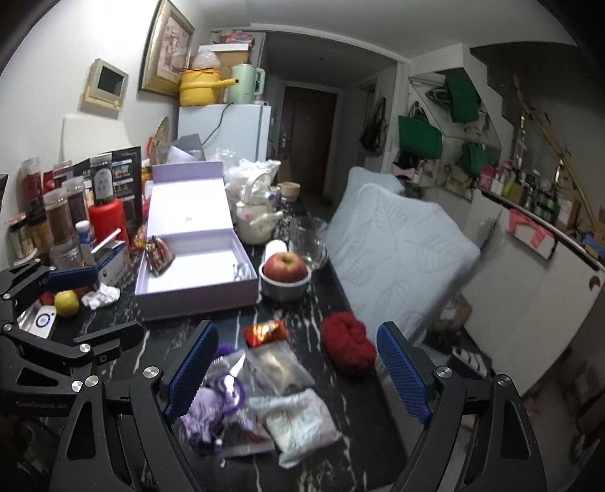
Is the width of the apple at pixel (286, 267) under 3cm? Return a boolean.
=> False
in the photo, does the yellow pot at pixel (200, 86) have to go down or up to get to the apple?
=> down
quick one: does the lilac box at pixel (190, 216) move right or left to get to the apple?
=> right
The yellow pot at pixel (200, 86) is the target. Does the lilac box at pixel (190, 216) need to go farther from the camera or closer to it to reach it? Answer with one word.
=> farther
If the yellow pot at pixel (200, 86) were pushed to the apple, would it move closer to the viewer or farther from the viewer?
=> closer
To get the lilac box at pixel (190, 216) to the yellow pot at pixel (200, 86), which way does it have to go in the frame: down or up?
=> up
Determine whether the yellow pot at pixel (200, 86) must move left or right to become horizontally centred in the image.
=> right
